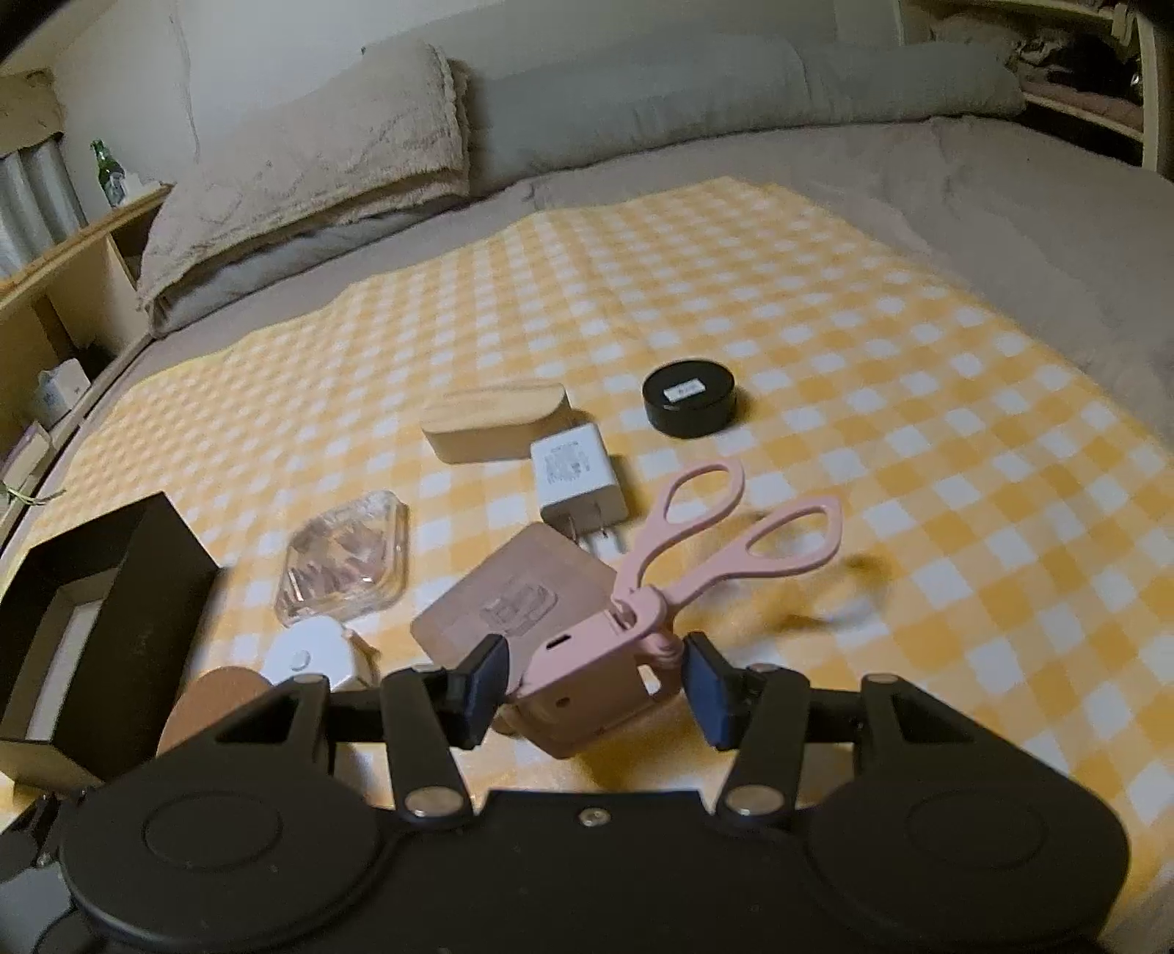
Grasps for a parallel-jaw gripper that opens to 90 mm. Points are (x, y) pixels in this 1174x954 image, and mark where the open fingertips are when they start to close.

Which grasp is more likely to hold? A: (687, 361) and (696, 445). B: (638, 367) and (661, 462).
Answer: A

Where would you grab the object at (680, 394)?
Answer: [[627, 409], [754, 390]]

